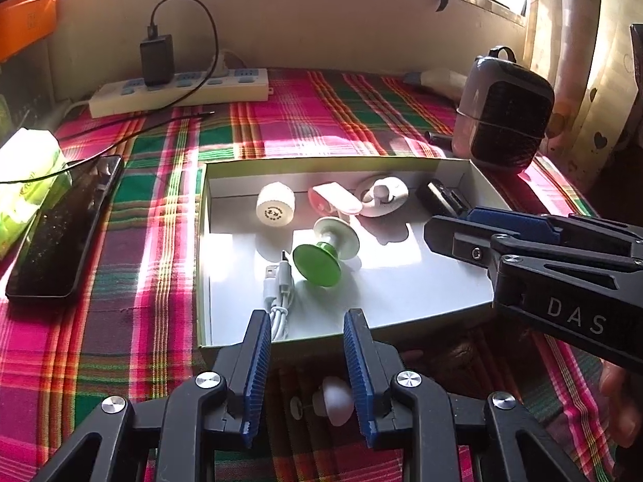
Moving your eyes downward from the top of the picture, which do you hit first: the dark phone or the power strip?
the power strip

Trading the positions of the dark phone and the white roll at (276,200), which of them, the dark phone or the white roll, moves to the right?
the dark phone

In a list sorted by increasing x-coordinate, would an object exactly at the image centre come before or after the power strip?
after

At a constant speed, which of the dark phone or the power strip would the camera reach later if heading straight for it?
the power strip

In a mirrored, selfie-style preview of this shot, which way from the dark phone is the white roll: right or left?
left

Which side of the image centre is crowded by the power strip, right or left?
left

